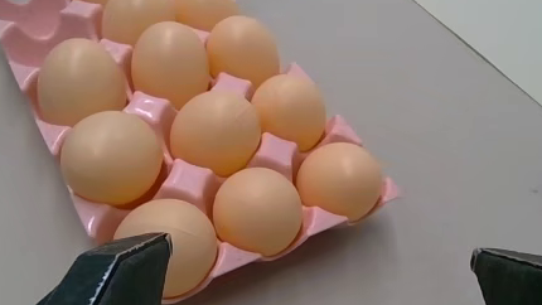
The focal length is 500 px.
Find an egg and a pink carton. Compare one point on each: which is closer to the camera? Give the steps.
Egg: pixel (193, 241), depth ≈ 18.9 cm
Pink carton: pixel (20, 37), depth ≈ 26.9 cm
Comparison: 18.9 < 26.9
Closer to the camera: egg
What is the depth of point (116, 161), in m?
0.20
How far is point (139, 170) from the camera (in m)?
0.21
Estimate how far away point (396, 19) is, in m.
0.40
